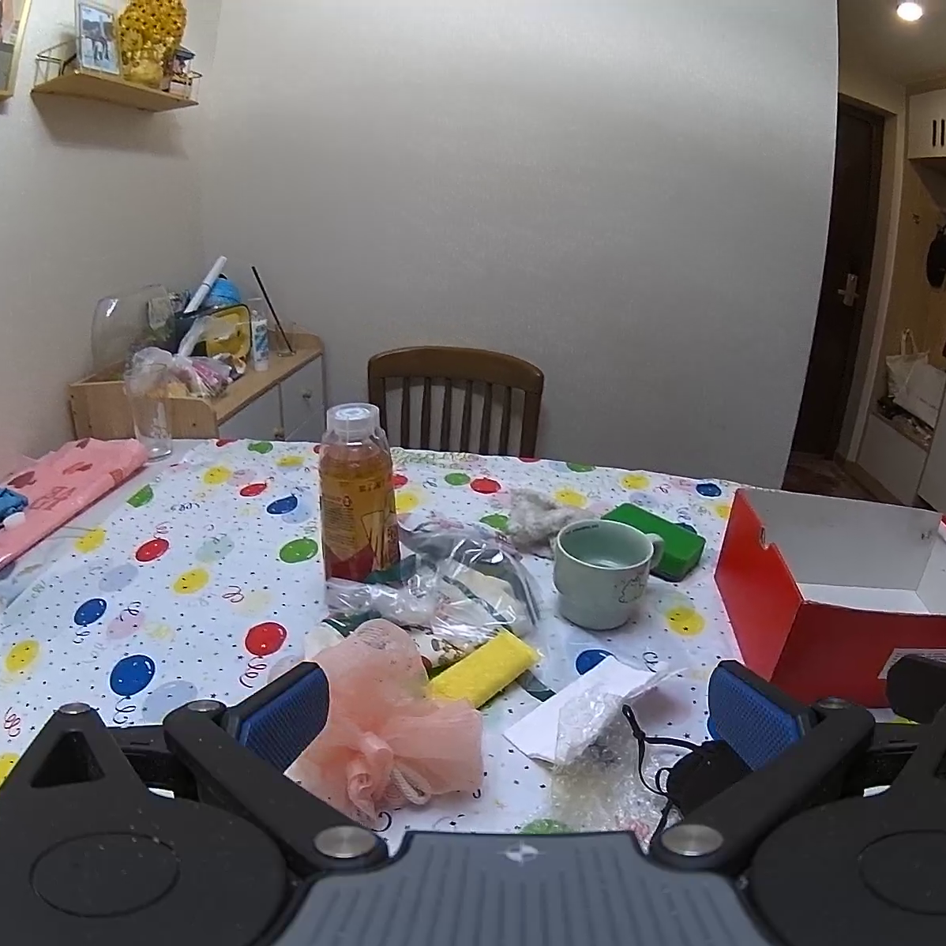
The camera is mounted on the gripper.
Point to the balloon-print tablecloth. Don't guess: give "unknown" if it isn't shown.
Answer: (155, 585)
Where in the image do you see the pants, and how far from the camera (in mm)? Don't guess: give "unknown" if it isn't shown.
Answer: unknown
At which pixel can you see the chair, and how far away, in mm? Don't guess: give "unknown" if it isn't shown.
Answer: (456, 399), 1441 millimeters
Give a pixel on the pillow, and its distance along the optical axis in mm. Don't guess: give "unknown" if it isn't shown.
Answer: unknown
Estimate the distance from the camera to the pale green cup. No need to be exact. Don't guess: give "unknown" if it isn't shown.
Answer: 475 millimeters
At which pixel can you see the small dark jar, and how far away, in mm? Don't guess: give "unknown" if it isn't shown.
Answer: unknown
